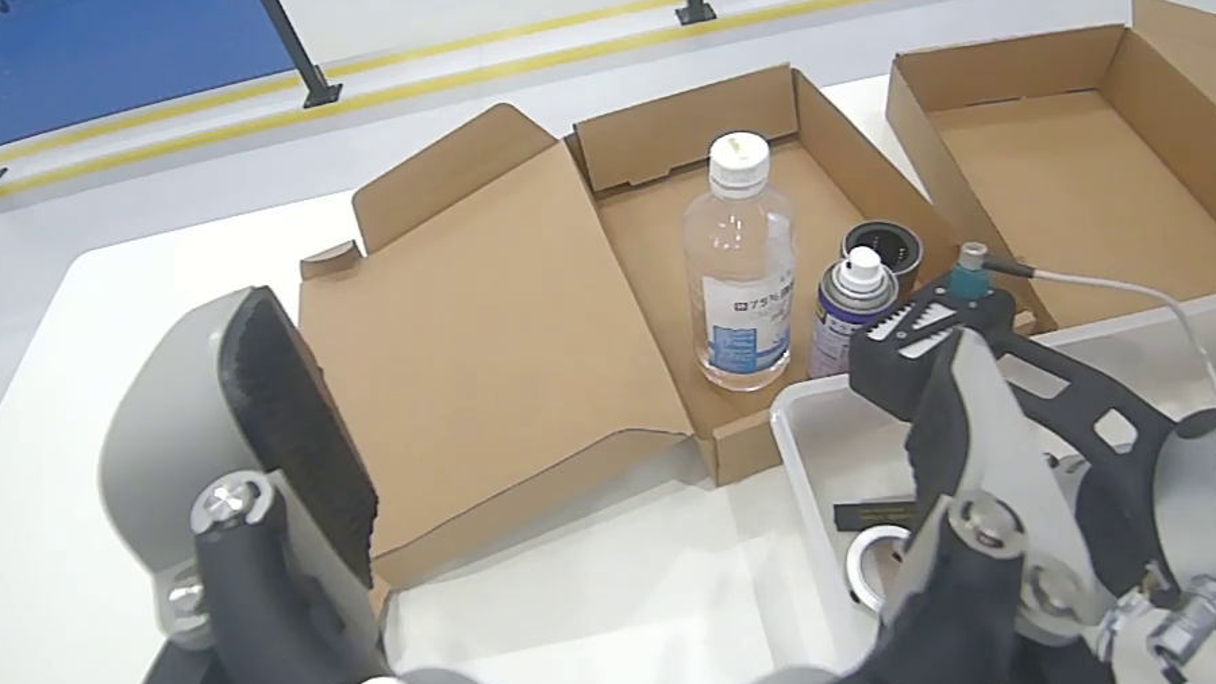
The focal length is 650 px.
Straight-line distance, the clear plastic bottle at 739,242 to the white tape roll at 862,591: 20.3 cm.
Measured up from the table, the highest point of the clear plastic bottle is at 18.3 cm.
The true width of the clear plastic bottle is 6.1 cm.
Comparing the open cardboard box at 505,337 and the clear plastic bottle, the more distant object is the open cardboard box.
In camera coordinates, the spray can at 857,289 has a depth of 36.4 cm.
